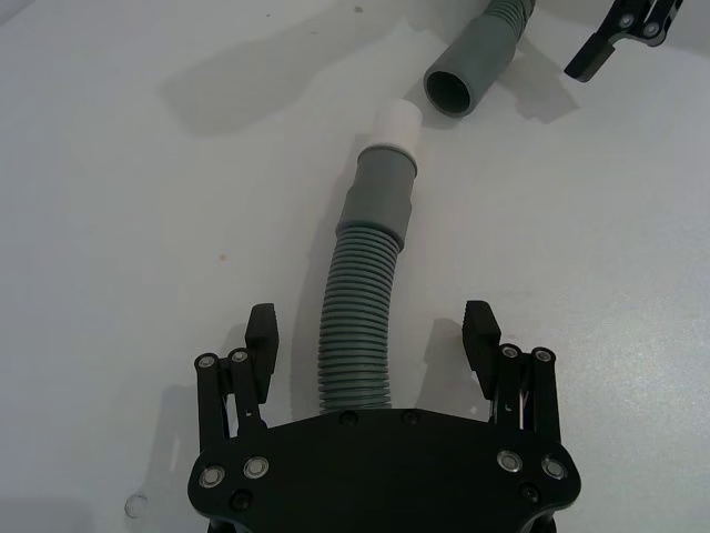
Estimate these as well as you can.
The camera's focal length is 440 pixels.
From the viewpoint of this photo, the plain open cuff at x=454, y=88 is 23.7 centimeters away.
In this photo, of the spot at x=191, y=146 and the spot at x=33, y=277, the more distant one is the spot at x=191, y=146.
The straight-line distance between the spot at x=274, y=176 and the plain open cuff at x=454, y=88 is 11.0 centimeters.
From where the picture was taken, the spot at x=201, y=109 is about 22.4 centimeters away.
Of the spot at x=251, y=249 and the spot at x=330, y=124, the one sitting further away is the spot at x=330, y=124.
From the viewpoint of this photo, the spot at x=274, y=176 is 21.3 centimeters away.
Looking through the camera, the spot at x=318, y=159 is about 21.9 centimeters away.
